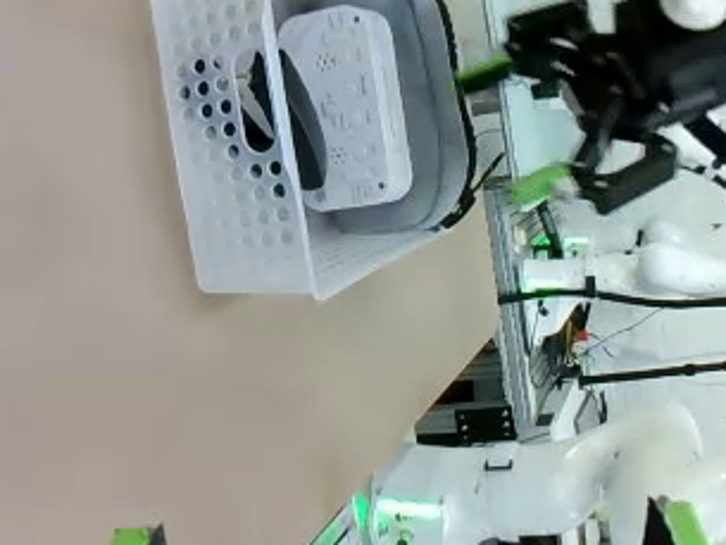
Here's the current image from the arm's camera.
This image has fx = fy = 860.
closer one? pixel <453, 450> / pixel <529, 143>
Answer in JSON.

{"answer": "pixel <453, 450>"}

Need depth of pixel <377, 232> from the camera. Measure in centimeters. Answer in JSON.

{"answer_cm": 63.1}

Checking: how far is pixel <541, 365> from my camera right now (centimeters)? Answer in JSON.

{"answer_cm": 217.7}

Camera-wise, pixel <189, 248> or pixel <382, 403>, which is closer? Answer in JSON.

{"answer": "pixel <189, 248>"}

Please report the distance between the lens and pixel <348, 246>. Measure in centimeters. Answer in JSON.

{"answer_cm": 59.1}

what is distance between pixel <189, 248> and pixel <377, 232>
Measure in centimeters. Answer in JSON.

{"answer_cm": 19.6}

